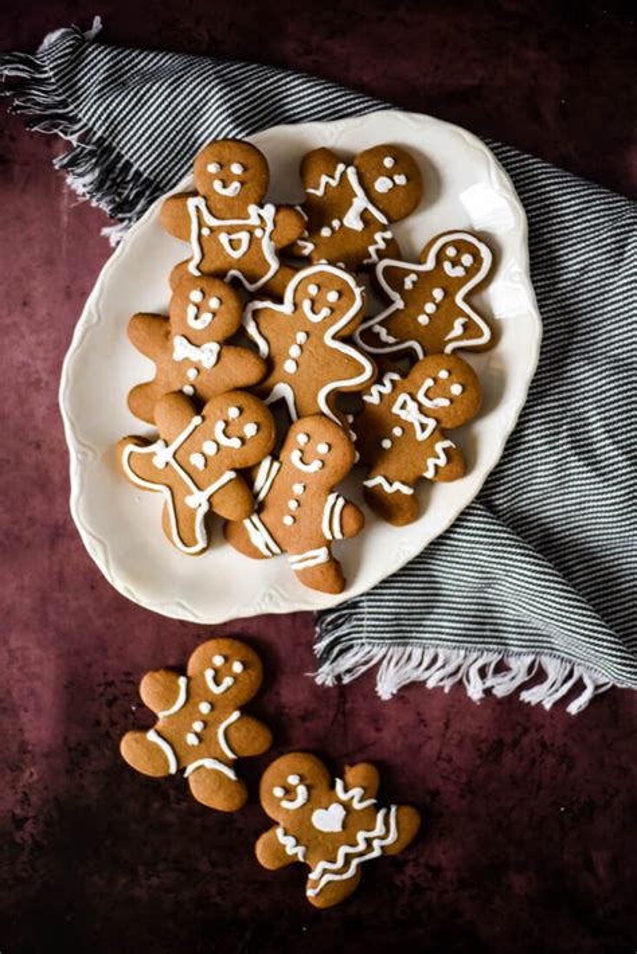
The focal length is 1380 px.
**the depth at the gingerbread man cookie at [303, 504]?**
72 centimetres

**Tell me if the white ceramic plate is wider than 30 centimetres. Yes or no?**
No

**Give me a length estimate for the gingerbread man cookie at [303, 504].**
8 centimetres

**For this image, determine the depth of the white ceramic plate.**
74 centimetres

